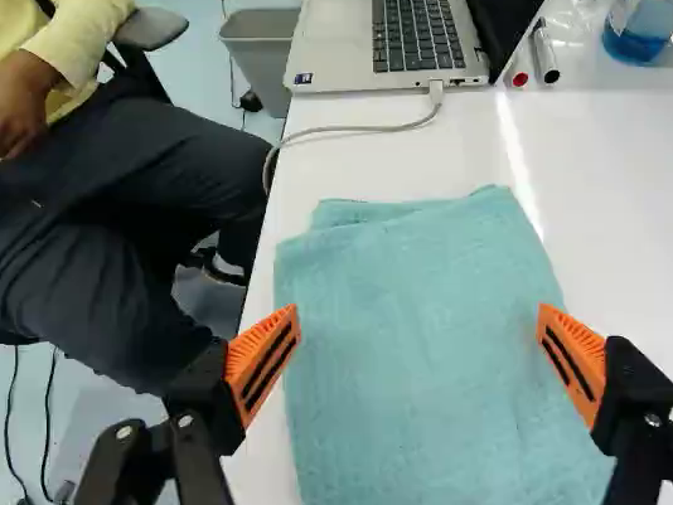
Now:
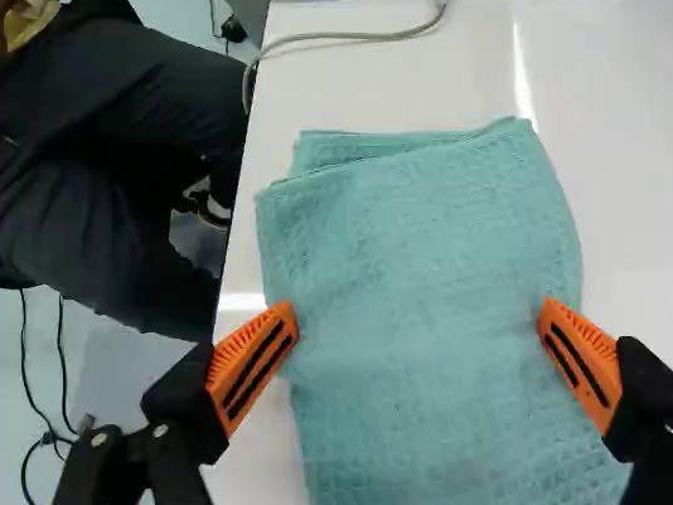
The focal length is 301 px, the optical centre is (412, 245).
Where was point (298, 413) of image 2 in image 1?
[301, 486]
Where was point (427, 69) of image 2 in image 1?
[425, 156]
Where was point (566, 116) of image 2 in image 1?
[547, 196]
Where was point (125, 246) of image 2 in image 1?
[133, 305]
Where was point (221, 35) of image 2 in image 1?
[239, 106]
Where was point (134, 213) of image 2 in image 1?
[145, 272]
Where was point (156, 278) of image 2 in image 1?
[159, 337]
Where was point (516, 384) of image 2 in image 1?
[512, 455]
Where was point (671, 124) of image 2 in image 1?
[640, 201]
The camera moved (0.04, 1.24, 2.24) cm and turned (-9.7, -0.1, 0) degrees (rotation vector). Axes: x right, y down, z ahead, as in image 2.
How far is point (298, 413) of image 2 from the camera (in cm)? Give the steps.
In image 1: (301, 486)
Lens distortion: small
Without the rotation = (301, 486) rotated by (9.7, 0.1, 0) degrees = (314, 412)
Shift in x = 314 - 298 = 16 px
Pixels from centre = 314 - 412 = -98 px
Depth = (focal length × move right - pixels from centre × move ahead) / shift = (301 × 0.04 - (-98) × 2.24) / 16 = (12.04 - (-219.52)) / 16 = 231.56 / 16 = 14.5 cm
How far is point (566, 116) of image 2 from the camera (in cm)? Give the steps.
In image 1: (547, 196)
Lens distortion: small
Without the rotation = (547, 196) rotated by (9.7, 0.1, 0) degrees = (554, 142)
Shift in y = 142 - 116 = 26 px
Pixels from centre = 142 - 245 = -103 px
Depth = (focal length × move down - pixels from centre × move ahead) / shift = (301 × 1.24 - (-103) × 2.24) / 26 = (373.24 - (-230.72)) / 26 = 603.96 / 26 = 23.2 cm
